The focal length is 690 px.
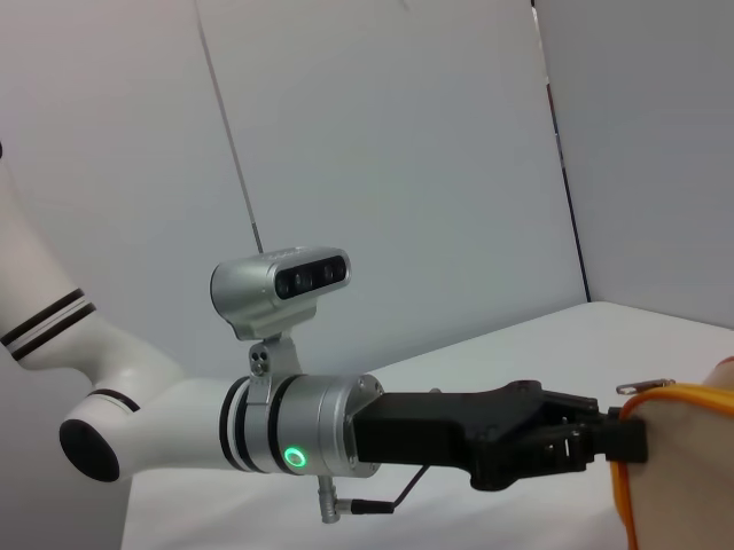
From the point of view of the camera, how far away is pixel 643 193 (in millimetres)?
797

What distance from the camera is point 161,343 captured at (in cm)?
81.9

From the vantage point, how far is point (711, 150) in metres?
0.687

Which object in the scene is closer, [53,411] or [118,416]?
[118,416]

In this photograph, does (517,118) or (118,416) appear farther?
(517,118)

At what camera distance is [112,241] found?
2.594ft

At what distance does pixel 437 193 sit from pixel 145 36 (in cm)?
38.5

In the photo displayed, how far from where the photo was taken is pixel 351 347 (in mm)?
882

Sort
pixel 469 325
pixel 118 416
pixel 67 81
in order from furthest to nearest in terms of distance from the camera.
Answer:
1. pixel 469 325
2. pixel 67 81
3. pixel 118 416

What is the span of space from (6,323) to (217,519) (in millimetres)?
249

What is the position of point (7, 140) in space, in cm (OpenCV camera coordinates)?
(-39.3, -14.6, 75.1)

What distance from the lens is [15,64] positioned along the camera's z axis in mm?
743

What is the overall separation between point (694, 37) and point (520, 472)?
1.634 feet

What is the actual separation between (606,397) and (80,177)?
59.7 cm

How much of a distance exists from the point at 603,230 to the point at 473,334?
212 mm

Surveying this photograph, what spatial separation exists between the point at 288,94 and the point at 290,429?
1.664 feet

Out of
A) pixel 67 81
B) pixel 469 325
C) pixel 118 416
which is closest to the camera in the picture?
pixel 118 416

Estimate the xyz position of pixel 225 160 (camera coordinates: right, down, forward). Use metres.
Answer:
(-0.174, -0.135, 0.809)

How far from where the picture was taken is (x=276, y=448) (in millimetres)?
424

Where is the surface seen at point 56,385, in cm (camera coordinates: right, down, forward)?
(-35.6, 12.2, 78.6)

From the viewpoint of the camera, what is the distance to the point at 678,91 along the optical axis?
703 mm

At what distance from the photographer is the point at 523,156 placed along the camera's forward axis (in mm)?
905

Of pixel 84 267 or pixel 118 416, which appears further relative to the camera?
pixel 84 267
